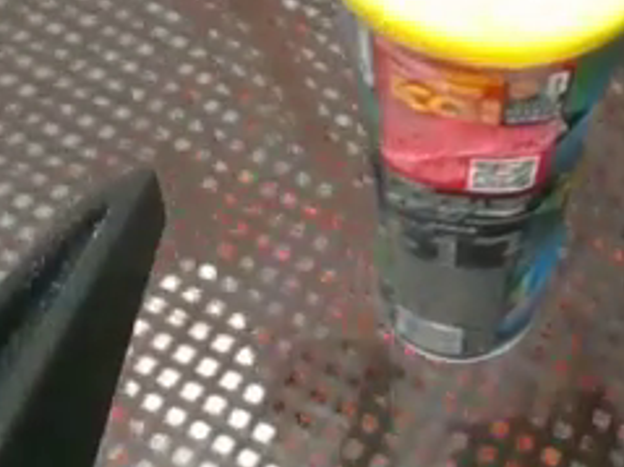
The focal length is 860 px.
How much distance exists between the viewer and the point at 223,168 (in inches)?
15.71

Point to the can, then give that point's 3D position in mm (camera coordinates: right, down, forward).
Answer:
(479, 110), at (36, -26, 182)

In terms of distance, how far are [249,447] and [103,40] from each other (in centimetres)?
20.5

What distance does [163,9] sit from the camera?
43.0 centimetres

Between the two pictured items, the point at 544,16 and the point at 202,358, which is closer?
the point at 544,16

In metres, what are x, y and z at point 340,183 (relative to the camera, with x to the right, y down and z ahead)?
(0.014, -0.023, 0.387)

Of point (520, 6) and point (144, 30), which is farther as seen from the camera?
point (144, 30)

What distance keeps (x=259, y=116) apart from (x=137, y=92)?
5.9 cm

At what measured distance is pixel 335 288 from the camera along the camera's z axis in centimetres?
37.1

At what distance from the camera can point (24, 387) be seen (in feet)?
0.30

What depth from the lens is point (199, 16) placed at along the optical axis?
16.78 inches

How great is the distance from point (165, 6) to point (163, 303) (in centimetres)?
14.7

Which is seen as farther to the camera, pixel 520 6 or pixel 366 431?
pixel 366 431

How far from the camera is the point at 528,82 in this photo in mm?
170

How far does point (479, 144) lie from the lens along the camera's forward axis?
0.637 feet

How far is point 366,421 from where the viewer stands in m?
0.35

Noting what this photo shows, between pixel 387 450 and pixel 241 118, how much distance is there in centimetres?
16.4

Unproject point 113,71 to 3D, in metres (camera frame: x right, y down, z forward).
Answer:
(-0.090, -0.076, 0.423)
